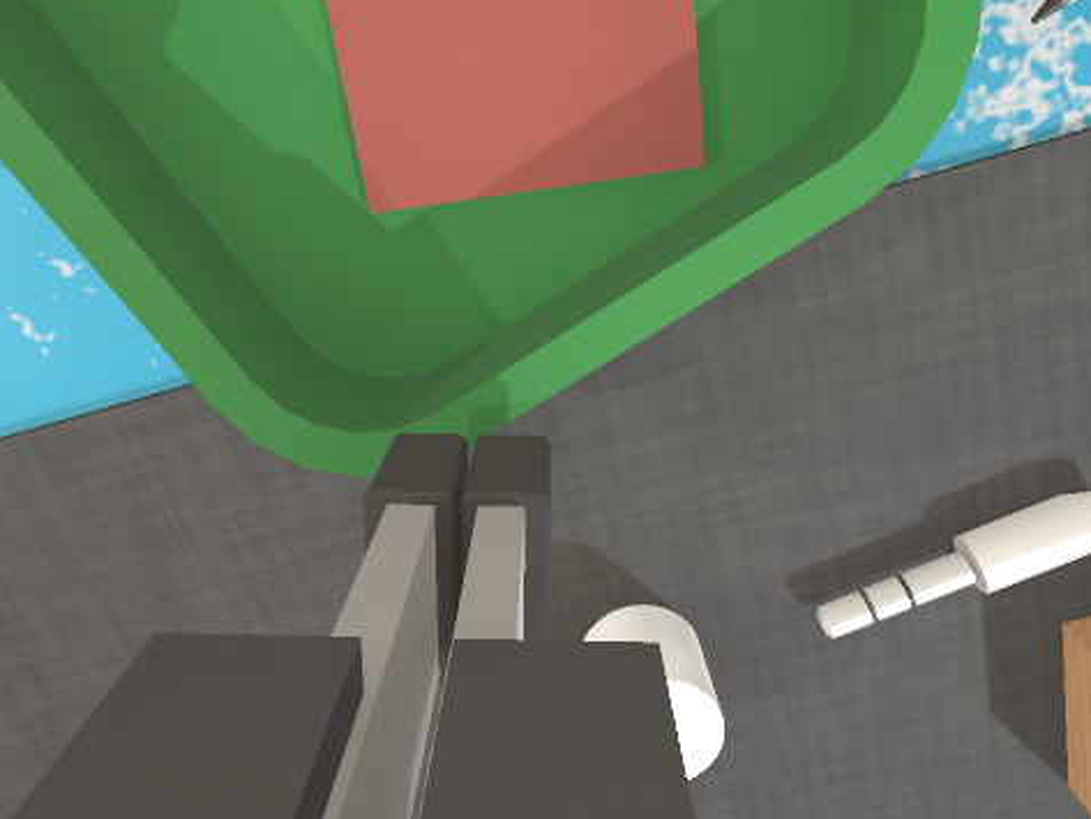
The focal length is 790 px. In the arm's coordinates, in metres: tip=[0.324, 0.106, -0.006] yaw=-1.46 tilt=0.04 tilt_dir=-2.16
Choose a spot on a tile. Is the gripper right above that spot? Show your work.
Tile: at (513, 61)
Where the gripper would land: (484, 426)
Gap right in the image ≈ 0.006 m
Gap up in the image ≈ 0.061 m
Image right, in the arm's axes = (cos(yaw), sin(yaw)) = (cos(-1.46), sin(-1.46)) = (0.111, -0.994)
Image up, in the arm's axes = (-sin(yaw), cos(yaw)) = (0.994, 0.111)
Move = gap right · image right + gap up · image up = 0.006 · (0.111, -0.994) + 0.061 · (0.994, 0.111) = (0.061, 0.001) m
Goal = tip + move = (0.324, 0.106) + (0.061, 0.001) = (0.385, 0.107) m
Length of the move = √(0.061² + 0.001²) = 0.061 m
Lined up (within 0.02 m)? 0.061 ≥ 0.02, so no
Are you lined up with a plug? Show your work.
Plug: at (988, 559)
Where the gripper would land: (484, 426)
Gap right in the image ≈ 0.092 m
Gap up in the image ≈ -0.021 m
Image right, in the arm's axes = (cos(yaw), sin(yaw)) = (cos(-1.46), sin(-1.46)) = (0.111, -0.994)
Image up, in the arm's axes = (-sin(yaw), cos(yaw)) = (0.994, 0.111)
Move = gap right · image right + gap up · image up = 0.092 · (0.111, -0.994) + (-0.021) · (0.994, 0.111) = (-0.011, -0.094) m
Goal = tip + move = (0.324, 0.106) + (-0.011, -0.094) = (0.313, 0.012) m
Length of the move = √((-0.011)² + (-0.094)²) = 0.095 m
Lined up (within 0.02 m)? 0.095 ≥ 0.02, so no
